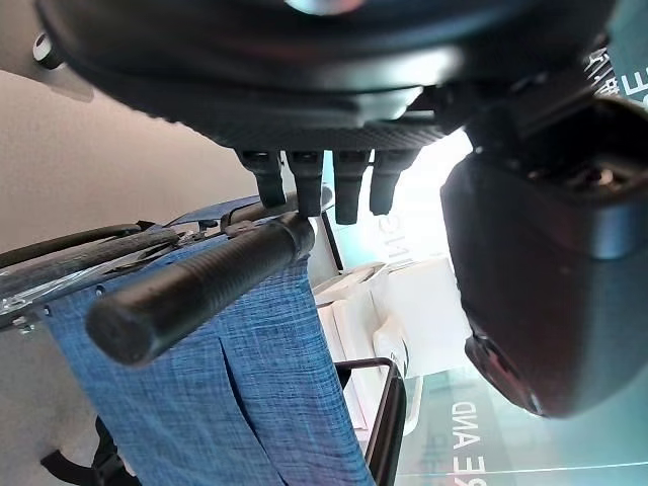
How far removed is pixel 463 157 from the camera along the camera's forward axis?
7.0 centimetres

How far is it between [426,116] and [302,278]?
0.651ft

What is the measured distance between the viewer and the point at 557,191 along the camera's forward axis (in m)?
0.055

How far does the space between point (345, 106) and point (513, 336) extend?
68 millimetres

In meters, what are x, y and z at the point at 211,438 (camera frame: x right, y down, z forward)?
(-0.137, 0.202, 0.331)

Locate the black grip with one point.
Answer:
(192, 289)

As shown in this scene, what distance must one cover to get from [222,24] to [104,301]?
0.089m

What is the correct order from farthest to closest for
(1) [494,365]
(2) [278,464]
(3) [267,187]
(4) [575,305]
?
(2) [278,464], (3) [267,187], (1) [494,365], (4) [575,305]

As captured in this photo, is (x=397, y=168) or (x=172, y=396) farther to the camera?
(x=172, y=396)

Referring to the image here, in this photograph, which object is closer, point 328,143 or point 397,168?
point 328,143

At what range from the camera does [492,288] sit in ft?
0.251

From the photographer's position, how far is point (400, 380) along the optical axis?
2.215ft

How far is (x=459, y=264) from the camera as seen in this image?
84mm

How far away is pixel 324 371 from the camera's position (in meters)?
0.264

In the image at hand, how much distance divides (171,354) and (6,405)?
0.538 metres

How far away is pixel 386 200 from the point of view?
16.3 centimetres

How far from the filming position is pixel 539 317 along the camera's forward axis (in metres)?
0.069

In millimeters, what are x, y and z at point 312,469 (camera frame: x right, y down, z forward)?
(-24, 207, 291)
